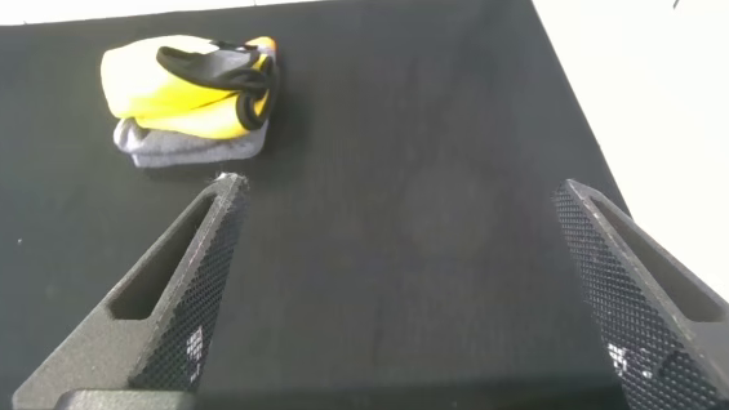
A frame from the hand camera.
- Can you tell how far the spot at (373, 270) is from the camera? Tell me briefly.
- The spot at (373, 270) is at a depth of 38.1 centimetres.
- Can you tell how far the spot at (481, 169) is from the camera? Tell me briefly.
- The spot at (481, 169) is at a depth of 44.2 centimetres.
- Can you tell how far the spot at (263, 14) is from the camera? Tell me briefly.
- The spot at (263, 14) is at a depth of 66.9 centimetres.
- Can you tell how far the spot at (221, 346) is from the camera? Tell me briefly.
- The spot at (221, 346) is at a depth of 34.9 centimetres.
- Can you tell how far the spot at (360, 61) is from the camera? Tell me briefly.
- The spot at (360, 61) is at a depth of 57.7 centimetres.
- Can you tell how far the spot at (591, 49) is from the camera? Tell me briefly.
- The spot at (591, 49) is at a depth of 46.0 centimetres.
